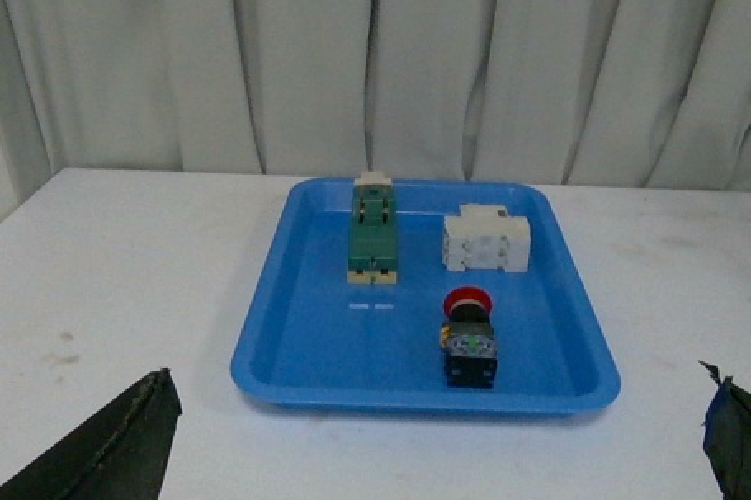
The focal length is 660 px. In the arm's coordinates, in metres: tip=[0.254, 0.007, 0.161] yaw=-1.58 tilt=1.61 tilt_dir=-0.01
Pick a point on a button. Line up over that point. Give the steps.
Button: pixel (471, 337)
Spot straight below the gripper: below the picture
Gap right in the picture ≈ 0.063 m
Gap up in the picture ≈ 0.300 m
Picture right, in the arm's axes = (cos(yaw), sin(yaw)) = (cos(-1.58), sin(-1.58)) = (-0.009, -1.000)
Picture up, in the arm's axes = (-sin(yaw), cos(yaw)) = (1.000, -0.009)
Move = gap right · picture right + gap up · picture up = 0.063 · (-0.009, -1.000) + 0.300 · (1.000, -0.009) = (0.299, -0.066) m
New position = tip + move = (0.254, 0.007) + (0.299, -0.066) = (0.553, -0.059) m
Length of the move = √(0.299² + (-0.066)²) = 0.306 m
Lined up before moving (within 0.02 m)? 0.306 ≥ 0.02, so no
